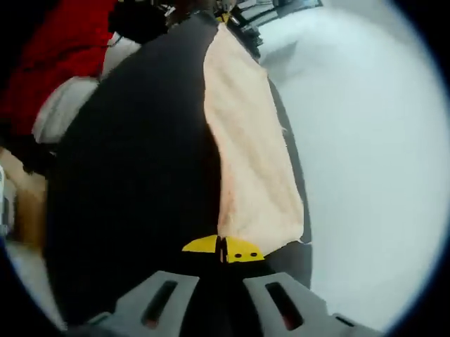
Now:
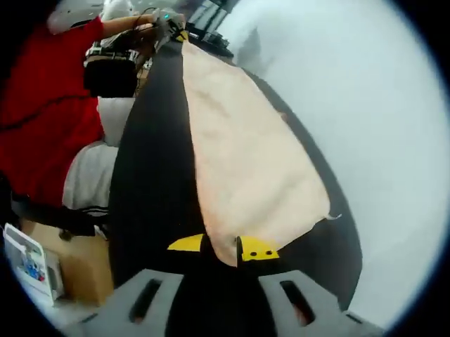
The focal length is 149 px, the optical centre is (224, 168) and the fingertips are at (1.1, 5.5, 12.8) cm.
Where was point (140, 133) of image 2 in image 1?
[142, 80]
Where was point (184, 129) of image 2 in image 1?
[195, 93]
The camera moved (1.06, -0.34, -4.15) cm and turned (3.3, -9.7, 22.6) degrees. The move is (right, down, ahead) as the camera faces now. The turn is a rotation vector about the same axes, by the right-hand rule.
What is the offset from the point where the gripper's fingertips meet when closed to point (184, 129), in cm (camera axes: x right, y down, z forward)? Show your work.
Same point in image 1: (195, 93)
Lens distortion: too large to triangulate
Depth by eye ≈ 18.7 cm
Right of the camera ≈ -5.3 cm
Down from the camera ≈ -5.1 cm
From the fingertips = (right, down, depth) - fingertips = (-5.3, -5.1, 18.7) - (1.1, 5.5, 12.8) = (-6.4, -10.6, 5.9) cm
Is that point where the fingertips would close? no
